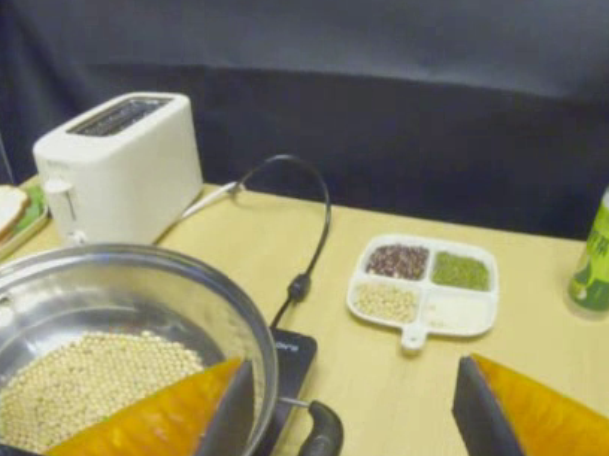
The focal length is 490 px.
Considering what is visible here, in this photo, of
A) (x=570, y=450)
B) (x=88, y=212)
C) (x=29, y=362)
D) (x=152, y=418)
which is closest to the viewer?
(x=570, y=450)

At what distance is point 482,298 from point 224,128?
49.2cm

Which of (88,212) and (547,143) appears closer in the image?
(88,212)

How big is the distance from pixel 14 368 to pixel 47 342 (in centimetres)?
3.9

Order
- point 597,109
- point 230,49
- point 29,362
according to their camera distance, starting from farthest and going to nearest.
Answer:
point 230,49, point 597,109, point 29,362

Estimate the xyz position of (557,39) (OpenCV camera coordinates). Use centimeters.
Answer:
(34.2, -28.7, 53.9)

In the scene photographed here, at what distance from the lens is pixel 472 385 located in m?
0.128

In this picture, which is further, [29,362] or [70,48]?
[70,48]

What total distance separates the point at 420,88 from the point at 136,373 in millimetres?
543

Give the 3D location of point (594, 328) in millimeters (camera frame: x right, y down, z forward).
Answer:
(315, 135, 450)

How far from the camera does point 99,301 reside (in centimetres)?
35.9

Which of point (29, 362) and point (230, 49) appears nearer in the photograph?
point (29, 362)

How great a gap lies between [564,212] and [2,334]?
2.462 ft

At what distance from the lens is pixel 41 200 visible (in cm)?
60.4

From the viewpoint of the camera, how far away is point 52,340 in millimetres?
336

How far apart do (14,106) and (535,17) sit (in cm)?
96.5

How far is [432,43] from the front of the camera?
594 millimetres

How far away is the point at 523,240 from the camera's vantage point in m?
0.598

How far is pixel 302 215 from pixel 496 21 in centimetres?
40.6

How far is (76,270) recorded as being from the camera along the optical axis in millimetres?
350

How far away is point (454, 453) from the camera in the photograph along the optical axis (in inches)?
13.62

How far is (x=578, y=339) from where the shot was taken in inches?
17.37

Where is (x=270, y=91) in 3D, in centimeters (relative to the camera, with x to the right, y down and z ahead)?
(-5.3, -23.1, 69.2)
